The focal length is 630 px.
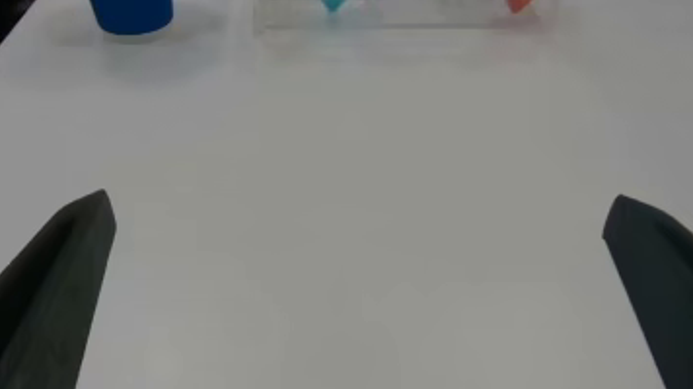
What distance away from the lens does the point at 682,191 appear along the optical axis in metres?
0.365

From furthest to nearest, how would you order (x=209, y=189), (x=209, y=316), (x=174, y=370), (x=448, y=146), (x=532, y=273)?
(x=448, y=146) → (x=209, y=189) → (x=532, y=273) → (x=209, y=316) → (x=174, y=370)

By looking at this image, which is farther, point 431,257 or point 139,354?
point 431,257

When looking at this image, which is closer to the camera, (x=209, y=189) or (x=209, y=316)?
(x=209, y=316)

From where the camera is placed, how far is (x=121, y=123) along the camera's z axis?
15.64 inches

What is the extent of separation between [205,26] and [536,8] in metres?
0.275

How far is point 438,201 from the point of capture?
34.9 cm

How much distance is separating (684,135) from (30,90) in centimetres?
43.1

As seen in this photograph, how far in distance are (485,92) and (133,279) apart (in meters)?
0.269

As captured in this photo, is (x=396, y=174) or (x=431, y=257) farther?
(x=396, y=174)

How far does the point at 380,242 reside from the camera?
32.2 centimetres

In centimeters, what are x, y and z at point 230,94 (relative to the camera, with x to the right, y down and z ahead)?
(-7.9, -6.7, 42.9)

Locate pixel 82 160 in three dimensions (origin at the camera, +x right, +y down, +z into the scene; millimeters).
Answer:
(-157, -20, 367)

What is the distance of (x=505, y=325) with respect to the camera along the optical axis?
11.17 inches

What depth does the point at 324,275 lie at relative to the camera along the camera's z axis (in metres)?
0.303

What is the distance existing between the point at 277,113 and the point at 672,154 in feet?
0.800

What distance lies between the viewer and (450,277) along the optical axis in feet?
1.001

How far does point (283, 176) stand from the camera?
36.1cm

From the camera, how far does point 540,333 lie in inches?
11.05

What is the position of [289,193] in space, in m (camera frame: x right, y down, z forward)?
(-0.032, 0.000, 0.349)

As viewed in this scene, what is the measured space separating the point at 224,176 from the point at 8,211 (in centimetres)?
11.8

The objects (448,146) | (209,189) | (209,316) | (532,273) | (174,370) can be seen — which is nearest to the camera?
(174,370)
